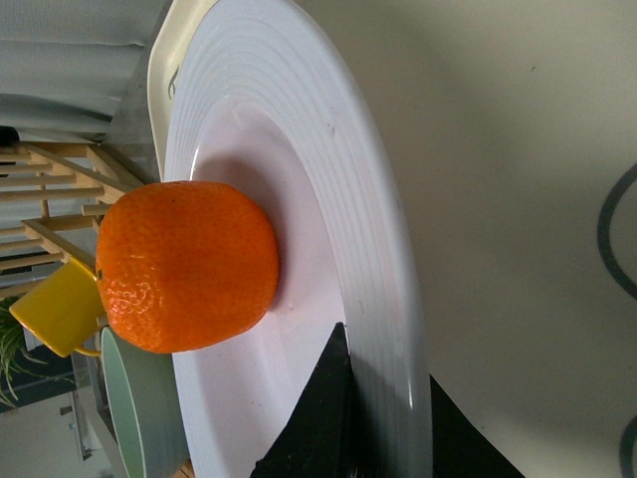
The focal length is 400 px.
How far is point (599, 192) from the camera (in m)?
0.080
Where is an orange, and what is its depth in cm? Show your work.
Pixel: (186, 266)
Edges: (98, 272), (277, 259)
Size in pixels = sqrt((277 - 98)^2 + (272 - 259)^2) = 179 px
Actual size: about 6.3 cm
Depth = focal length * actual size / size in pixels = 400 * 6.3 / 179 = 14.1 cm
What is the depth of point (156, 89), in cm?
28.5
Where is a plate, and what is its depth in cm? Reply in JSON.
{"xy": [309, 168], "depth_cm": 8.6}
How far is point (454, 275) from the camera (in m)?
0.109
